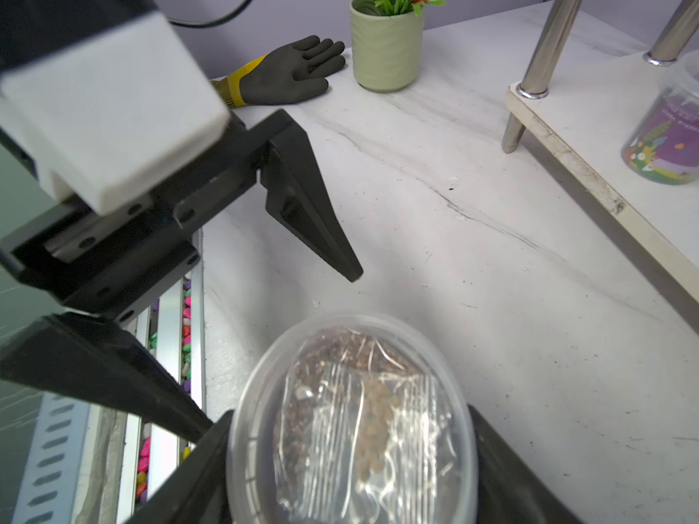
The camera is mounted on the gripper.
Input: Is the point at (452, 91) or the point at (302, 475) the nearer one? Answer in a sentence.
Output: Measured from the camera, the closer of the point at (452, 91) and the point at (302, 475) is the point at (302, 475).
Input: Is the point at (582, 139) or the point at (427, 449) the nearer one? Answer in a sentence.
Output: Measured from the camera, the closer of the point at (582, 139) and the point at (427, 449) is the point at (427, 449).
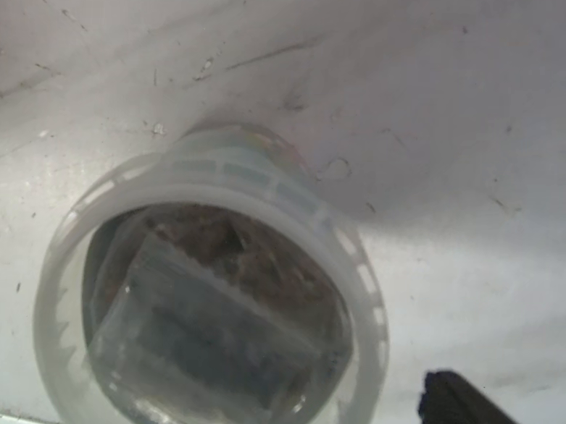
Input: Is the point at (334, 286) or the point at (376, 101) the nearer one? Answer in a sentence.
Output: Measured from the camera, the closer of the point at (334, 286) and the point at (376, 101) is the point at (334, 286).
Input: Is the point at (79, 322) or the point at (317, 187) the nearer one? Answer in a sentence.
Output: Measured from the camera, the closer of the point at (79, 322) and the point at (317, 187) is the point at (79, 322).
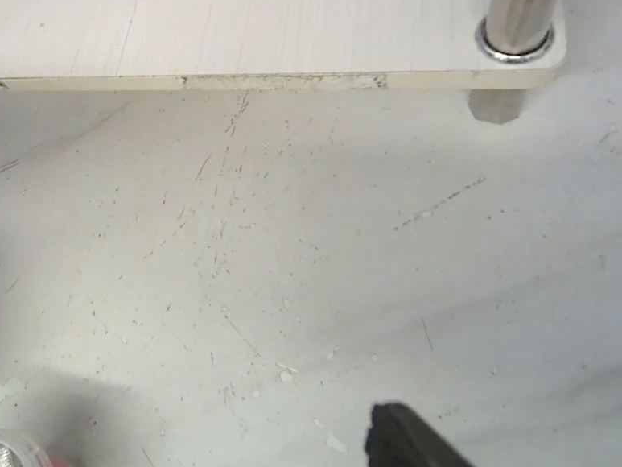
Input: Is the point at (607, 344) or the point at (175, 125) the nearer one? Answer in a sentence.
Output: Measured from the camera, the closer of the point at (607, 344) and the point at (175, 125) is the point at (607, 344).
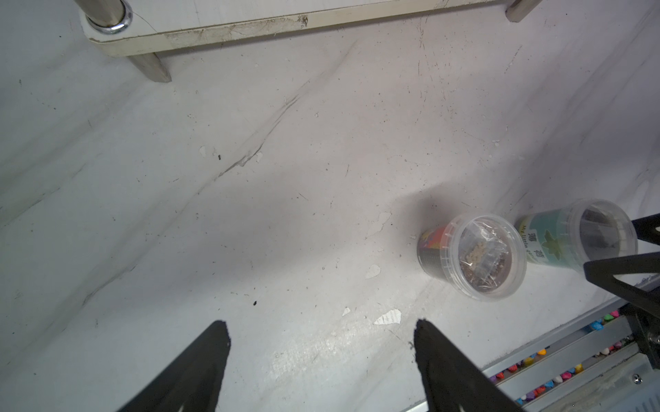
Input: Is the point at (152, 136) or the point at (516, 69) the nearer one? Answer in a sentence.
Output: Measured from the camera, the closer of the point at (152, 136) and the point at (516, 69) is the point at (152, 136).
